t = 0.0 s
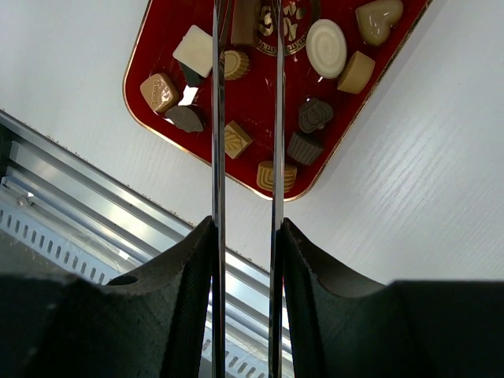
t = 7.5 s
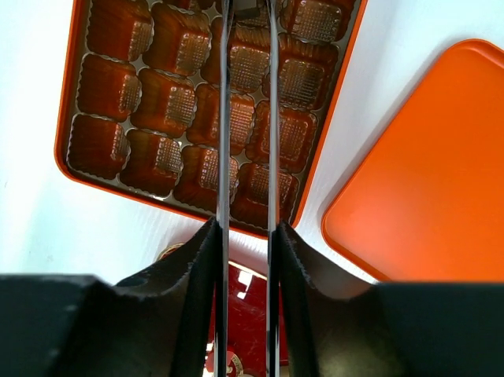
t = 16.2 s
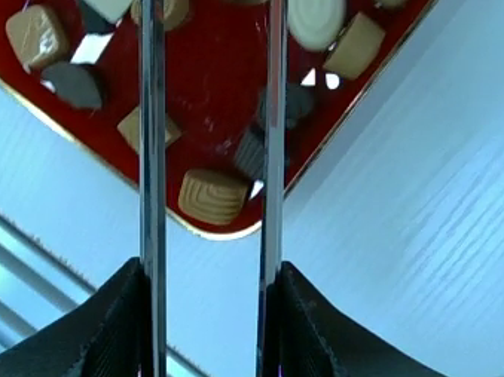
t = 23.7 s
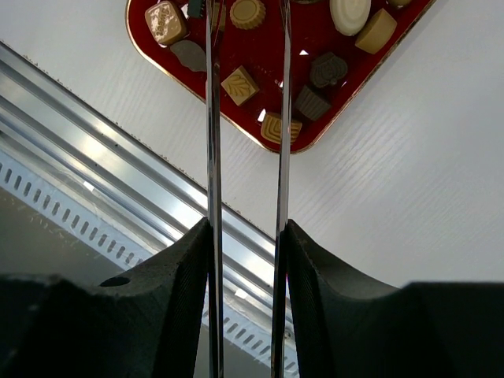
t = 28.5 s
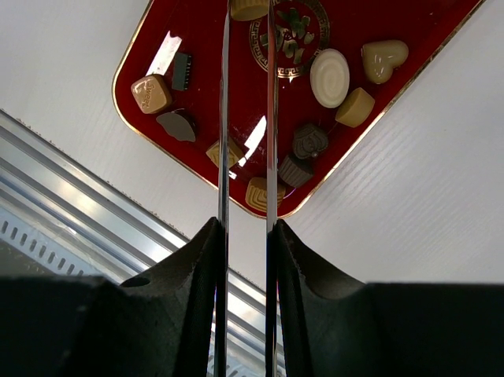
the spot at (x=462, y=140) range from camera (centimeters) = 21.8
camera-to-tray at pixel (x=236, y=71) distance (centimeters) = 22.3
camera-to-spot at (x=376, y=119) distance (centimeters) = 20.2
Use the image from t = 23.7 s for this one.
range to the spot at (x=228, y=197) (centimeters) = 27.8
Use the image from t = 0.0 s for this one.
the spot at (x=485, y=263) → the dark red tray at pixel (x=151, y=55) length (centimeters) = 30.4
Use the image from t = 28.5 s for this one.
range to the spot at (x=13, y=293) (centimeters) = 3.4
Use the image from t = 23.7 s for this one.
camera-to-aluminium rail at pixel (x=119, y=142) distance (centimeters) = 27.5
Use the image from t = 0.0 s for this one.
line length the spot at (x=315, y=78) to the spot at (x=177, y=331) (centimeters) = 20.0
